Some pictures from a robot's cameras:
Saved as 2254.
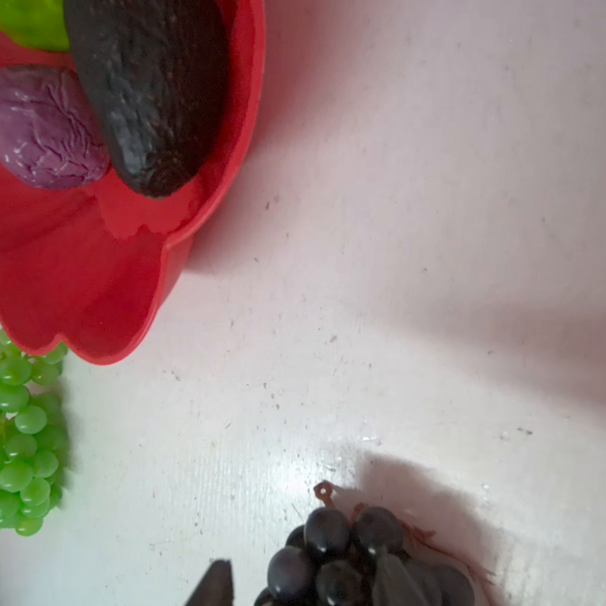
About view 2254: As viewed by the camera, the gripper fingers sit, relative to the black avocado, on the right.
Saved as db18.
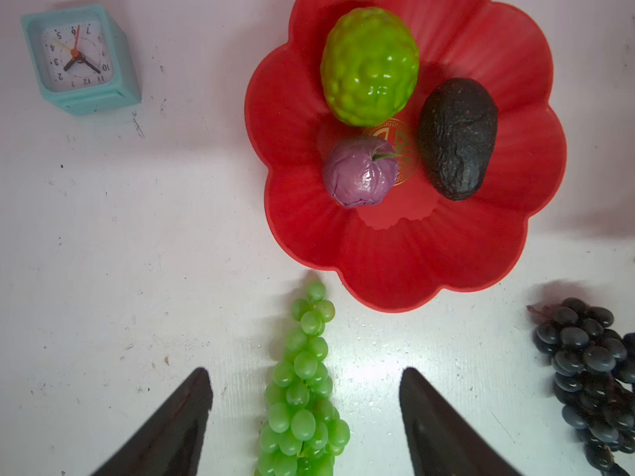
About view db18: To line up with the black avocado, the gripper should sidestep right.
